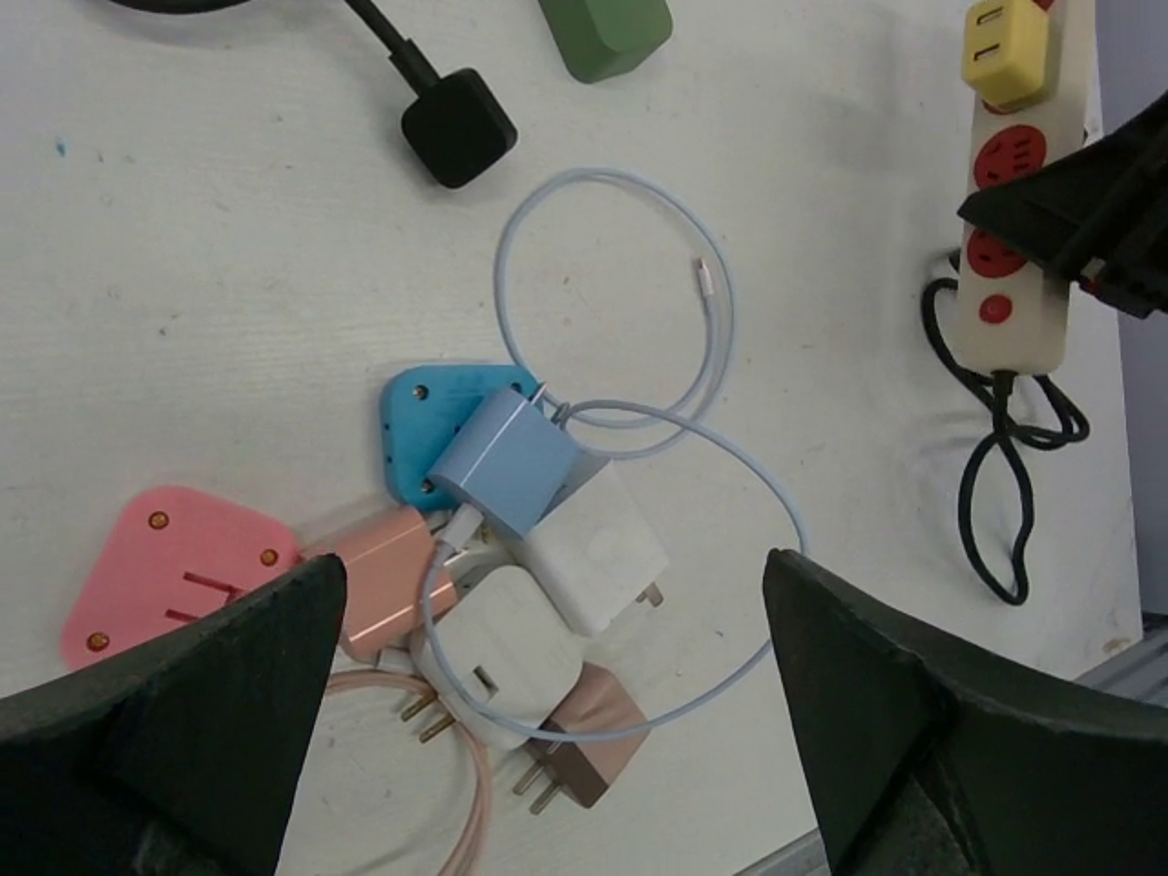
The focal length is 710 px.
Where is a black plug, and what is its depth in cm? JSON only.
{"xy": [455, 128], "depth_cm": 26.6}
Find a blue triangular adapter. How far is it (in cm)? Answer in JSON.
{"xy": [427, 429], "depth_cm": 27.1}
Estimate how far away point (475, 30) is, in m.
0.302
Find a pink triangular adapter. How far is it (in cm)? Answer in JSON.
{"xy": [165, 566], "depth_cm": 22.5}
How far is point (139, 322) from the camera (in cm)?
23.6
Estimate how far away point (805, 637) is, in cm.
12.2
